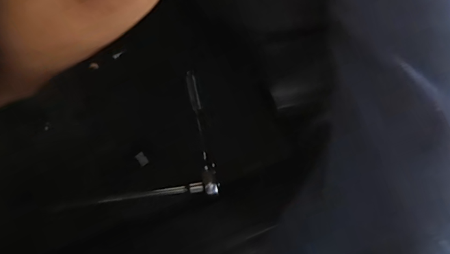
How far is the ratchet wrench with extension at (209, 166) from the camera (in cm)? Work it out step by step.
Edges: (53, 210), (192, 71)
True size ≈ 26.8 cm
Apparent size = √((192 − 53)² + (210 − 71)²) = 197 px
Focal length ≈ 390 px
Distance = focal length × true size / apparent size = 390 × 26.8 / 197 = 53.1 cm
